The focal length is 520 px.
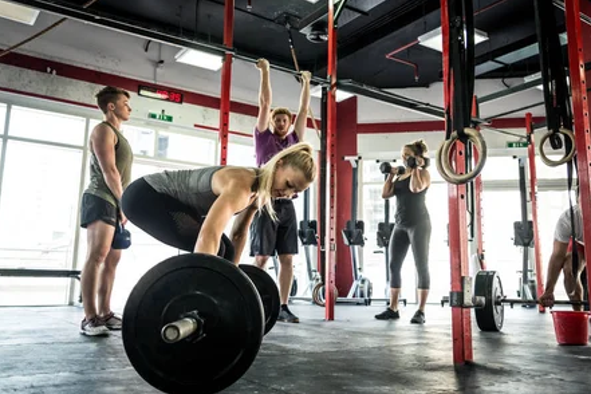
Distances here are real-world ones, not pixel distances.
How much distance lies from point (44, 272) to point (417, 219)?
13.8 ft

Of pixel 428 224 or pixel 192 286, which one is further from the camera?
pixel 428 224

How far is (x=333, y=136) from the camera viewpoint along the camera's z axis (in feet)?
13.2

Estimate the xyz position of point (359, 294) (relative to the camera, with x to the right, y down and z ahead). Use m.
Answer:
(0.92, 1.38, 7.42)

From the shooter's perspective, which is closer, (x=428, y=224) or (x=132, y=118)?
(x=428, y=224)

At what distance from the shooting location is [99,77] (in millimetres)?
7134

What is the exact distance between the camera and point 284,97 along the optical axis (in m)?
8.62

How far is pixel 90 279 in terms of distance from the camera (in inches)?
101

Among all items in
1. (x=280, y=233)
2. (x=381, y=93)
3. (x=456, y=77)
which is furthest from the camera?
(x=381, y=93)

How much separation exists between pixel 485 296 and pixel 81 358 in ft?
7.23

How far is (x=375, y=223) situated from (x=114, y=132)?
7.17 m

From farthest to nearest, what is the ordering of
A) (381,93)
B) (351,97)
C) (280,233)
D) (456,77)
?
(351,97)
(381,93)
(280,233)
(456,77)

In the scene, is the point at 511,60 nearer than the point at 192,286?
No

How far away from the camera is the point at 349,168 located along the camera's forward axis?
354 inches

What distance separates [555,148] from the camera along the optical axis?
8.88 feet

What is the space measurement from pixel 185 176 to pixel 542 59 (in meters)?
2.07

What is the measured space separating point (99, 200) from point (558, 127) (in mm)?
2359

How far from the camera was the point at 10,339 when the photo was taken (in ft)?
8.41

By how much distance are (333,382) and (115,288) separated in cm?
676

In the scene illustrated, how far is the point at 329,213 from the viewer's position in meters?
4.02

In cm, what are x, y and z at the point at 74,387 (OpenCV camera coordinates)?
(-59, 51, 143)

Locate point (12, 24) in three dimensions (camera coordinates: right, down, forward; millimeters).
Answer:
(-3560, -2176, 6603)

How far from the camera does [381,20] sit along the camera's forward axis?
262 inches
